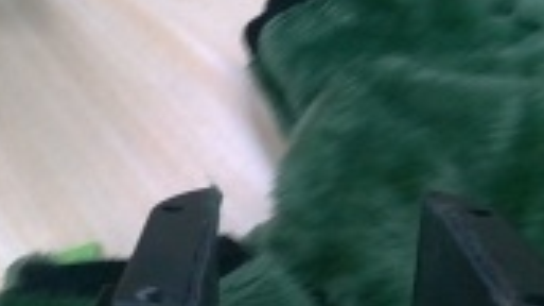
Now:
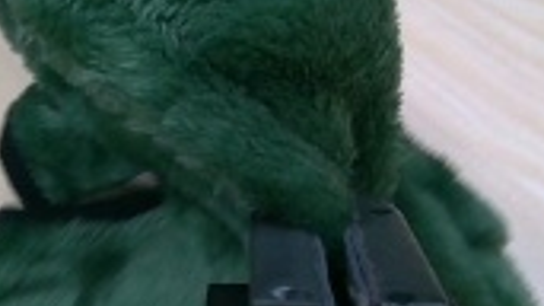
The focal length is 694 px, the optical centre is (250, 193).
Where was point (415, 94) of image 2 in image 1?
hidden
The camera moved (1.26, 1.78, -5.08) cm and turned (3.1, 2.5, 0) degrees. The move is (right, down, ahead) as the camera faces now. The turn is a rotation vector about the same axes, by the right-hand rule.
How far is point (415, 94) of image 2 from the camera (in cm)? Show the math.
Match in image 1: hidden, so can't triangulate
Estimated depth ~ 26.4 cm
